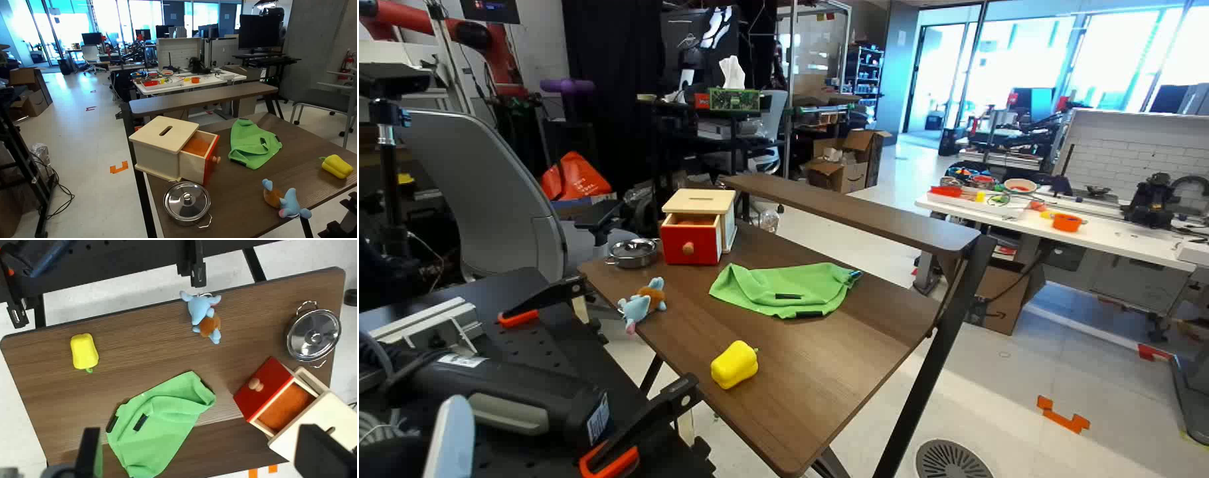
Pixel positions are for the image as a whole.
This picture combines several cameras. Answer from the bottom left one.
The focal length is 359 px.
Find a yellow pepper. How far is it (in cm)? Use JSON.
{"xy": [84, 351], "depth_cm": 64.4}
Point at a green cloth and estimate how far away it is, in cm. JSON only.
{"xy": [159, 423], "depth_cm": 77.7}
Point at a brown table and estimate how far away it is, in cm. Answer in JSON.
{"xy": [140, 341], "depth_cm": 67.4}
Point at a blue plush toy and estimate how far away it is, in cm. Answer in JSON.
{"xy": [200, 311], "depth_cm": 61.3}
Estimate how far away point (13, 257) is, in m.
0.51
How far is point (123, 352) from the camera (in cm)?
68.4
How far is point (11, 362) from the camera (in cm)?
67.8
